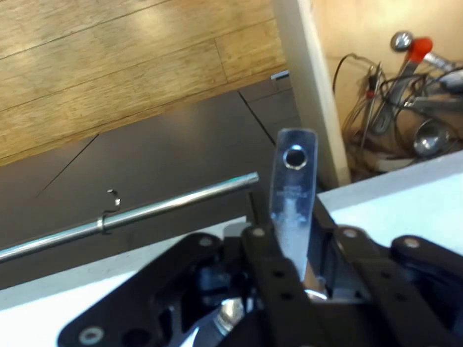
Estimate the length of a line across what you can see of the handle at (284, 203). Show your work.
Physical size ≈ 1.8 cm
Opposite edges: (269, 202), (313, 205)
Apparent size = sqrt((313 - 269)^2 + (205 - 202)^2) = 44 px
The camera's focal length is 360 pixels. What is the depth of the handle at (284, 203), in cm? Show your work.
Depth = focal length * physical size / apparent size = 360 * 1.8 / 44 = 14.7 cm
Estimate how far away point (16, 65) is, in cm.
113.2
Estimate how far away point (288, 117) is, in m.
0.621
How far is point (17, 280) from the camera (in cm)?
36.1
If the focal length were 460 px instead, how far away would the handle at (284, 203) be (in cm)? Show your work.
Depth = focal length * physical size / apparent size = 460 * 1.8 / 44 = 18.8 cm
